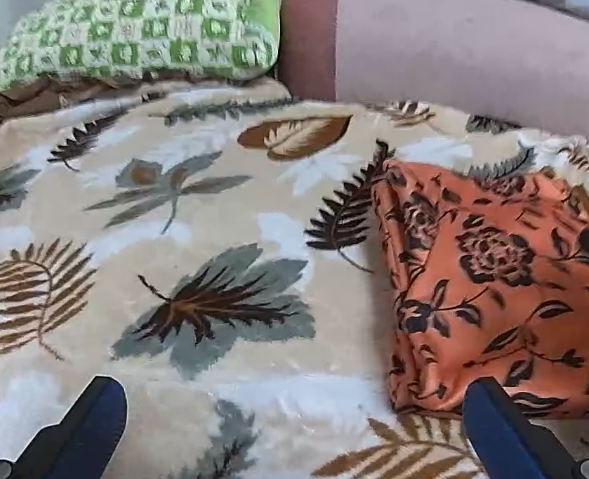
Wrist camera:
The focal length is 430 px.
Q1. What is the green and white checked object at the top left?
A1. A pillow

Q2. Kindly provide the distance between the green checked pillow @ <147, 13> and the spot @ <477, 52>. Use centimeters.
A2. 53.1

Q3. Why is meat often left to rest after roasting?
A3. Resting helps the meat keep its juices when it is cut.

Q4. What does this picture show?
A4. A folded orange floral cloth lies on a beige leaf-patterned blanket, with a green and white checked pillow behind it and gripper fingers at the bottom edge.

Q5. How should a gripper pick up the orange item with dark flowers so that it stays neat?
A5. Grip all its layers gently together

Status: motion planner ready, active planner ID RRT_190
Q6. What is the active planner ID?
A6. RRT_190

